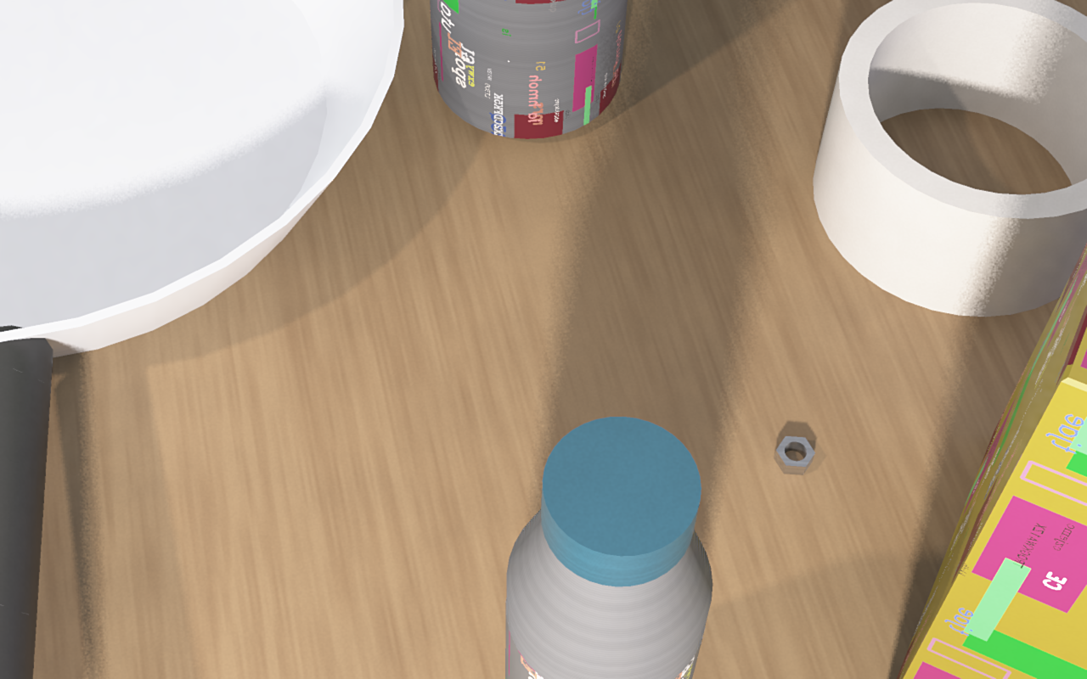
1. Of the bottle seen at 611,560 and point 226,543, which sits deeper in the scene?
Point 226,543.
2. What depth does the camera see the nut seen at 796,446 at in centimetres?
46.5 centimeters.
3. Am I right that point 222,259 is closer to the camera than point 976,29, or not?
Yes.
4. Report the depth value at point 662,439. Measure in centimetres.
31.3 centimeters.
